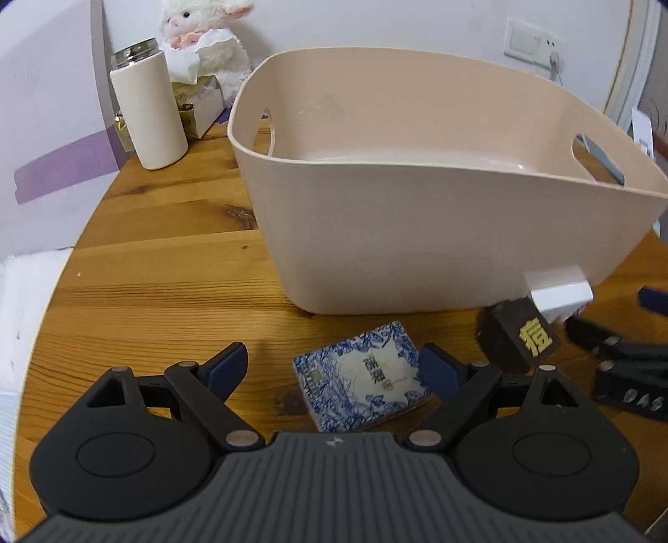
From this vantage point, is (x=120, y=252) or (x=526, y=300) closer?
(x=526, y=300)

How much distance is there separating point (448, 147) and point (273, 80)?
188mm

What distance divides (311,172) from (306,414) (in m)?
0.124

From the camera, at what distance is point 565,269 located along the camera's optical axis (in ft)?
0.502

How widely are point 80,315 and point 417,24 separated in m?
0.645

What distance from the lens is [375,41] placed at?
1.479 ft

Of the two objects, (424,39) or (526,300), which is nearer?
(526,300)

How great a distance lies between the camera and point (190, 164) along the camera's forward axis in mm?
309

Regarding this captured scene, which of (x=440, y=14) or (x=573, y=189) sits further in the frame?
(x=440, y=14)

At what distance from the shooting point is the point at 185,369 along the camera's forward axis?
0.092 m

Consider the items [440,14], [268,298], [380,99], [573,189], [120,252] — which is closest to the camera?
[573,189]

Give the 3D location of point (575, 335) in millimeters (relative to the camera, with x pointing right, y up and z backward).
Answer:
(154, -41, -154)

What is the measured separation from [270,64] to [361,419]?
0.785ft

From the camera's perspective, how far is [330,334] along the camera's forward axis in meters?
0.186

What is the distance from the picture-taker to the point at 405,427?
0.488 feet

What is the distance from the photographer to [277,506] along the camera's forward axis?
4.1 centimetres

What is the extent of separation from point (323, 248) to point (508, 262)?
9.3 centimetres

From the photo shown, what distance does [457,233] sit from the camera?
121 millimetres

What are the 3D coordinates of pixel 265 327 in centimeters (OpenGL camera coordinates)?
(-4.3, -3.4, -18.8)

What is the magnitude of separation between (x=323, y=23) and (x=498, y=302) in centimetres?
52.6

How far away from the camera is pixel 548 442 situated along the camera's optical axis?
0.049 meters

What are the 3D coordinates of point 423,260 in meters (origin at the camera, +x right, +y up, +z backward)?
(0.040, 0.005, -0.137)

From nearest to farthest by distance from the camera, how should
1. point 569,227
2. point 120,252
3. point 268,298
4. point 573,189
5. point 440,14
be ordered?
point 573,189
point 569,227
point 268,298
point 120,252
point 440,14
